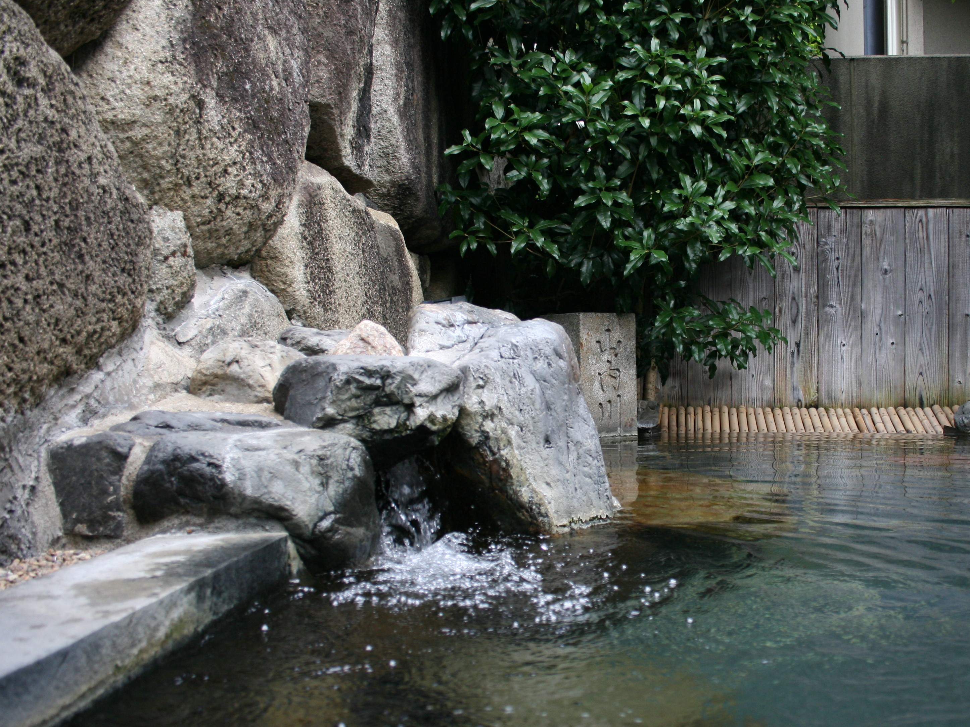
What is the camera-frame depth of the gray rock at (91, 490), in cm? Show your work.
Edges: (99, 432), (99, 536)
Actual size parallel to the image plane ≈ 23.4 cm
Size in the image = 536 − 432 = 104 px
Focal length ≈ 870 px
Depth = focal length × actual size ÷ size in the image = 870 × 23.4 ÷ 104 = 195.8 cm
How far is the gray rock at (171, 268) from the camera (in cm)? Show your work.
Edges: (171, 210), (170, 317)
Actual size parallel to the image plane ≈ 32.2 cm
Size in the image = √((171 − 170)² + (317 − 210)²) = 107 px
Depth = focal length × actual size ÷ size in the image = 870 × 32.2 ÷ 107 = 261.8 cm
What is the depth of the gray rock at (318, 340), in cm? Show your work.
Edges: (280, 333), (345, 337)
Actual size parallel to the image plane ≈ 22.8 cm
Size in the image = √((345 − 280)² + (337 − 333)²) = 65 px
Depth = focal length × actual size ÷ size in the image = 870 × 22.8 ÷ 65 = 305.2 cm
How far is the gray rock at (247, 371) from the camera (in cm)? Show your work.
Edges: (203, 354), (305, 358)
Actual size parallel to the image plane ≈ 30.8 cm
Size in the image = √((305 − 203)² + (358 − 354)²) = 102 px
Depth = focal length × actual size ÷ size in the image = 870 × 30.8 ÷ 102 = 262.7 cm
